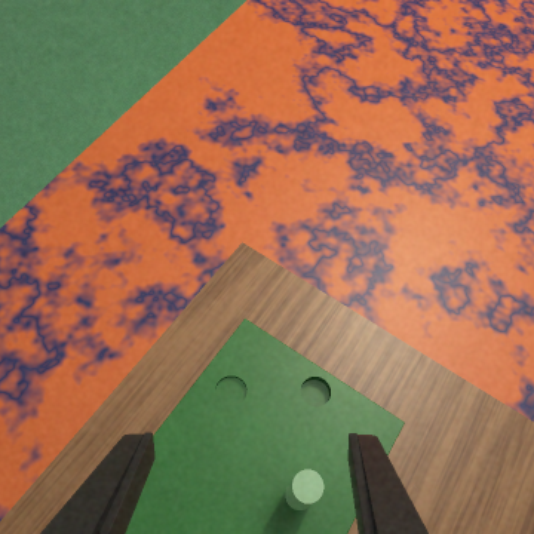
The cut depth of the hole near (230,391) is 3 mm.
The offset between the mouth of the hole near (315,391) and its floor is 7 mm.
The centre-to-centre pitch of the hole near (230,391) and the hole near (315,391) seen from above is 55 mm.
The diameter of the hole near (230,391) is 21 mm.
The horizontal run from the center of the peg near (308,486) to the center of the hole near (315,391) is 63 mm.
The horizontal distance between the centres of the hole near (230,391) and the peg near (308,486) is 75 mm.
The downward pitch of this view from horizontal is 60°.
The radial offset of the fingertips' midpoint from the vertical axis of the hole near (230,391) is 72 mm.
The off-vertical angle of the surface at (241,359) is 90°.
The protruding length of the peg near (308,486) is 41 mm.
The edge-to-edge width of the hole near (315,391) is 20 mm.
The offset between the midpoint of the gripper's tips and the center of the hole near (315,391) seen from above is 85 mm.
